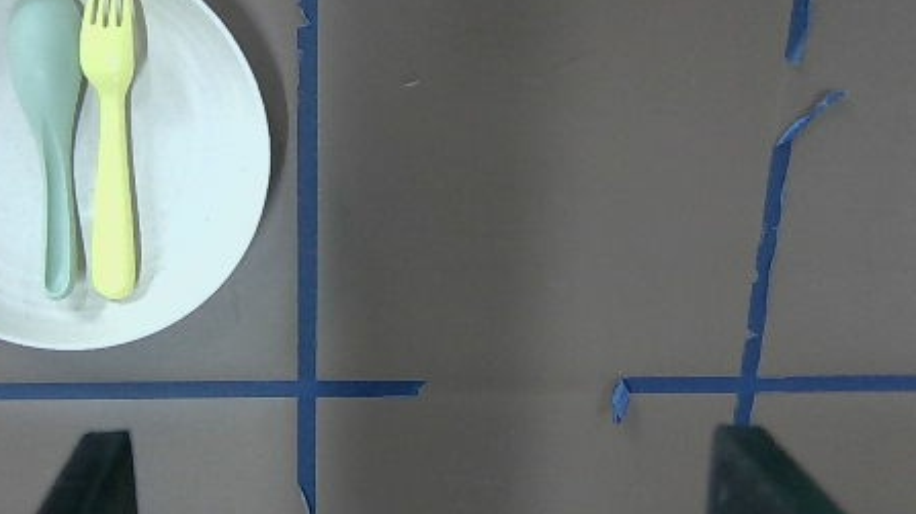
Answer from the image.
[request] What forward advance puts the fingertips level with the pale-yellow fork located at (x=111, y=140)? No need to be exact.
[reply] It's 0.31 m.
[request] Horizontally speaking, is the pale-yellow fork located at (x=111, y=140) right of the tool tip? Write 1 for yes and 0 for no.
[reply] 0
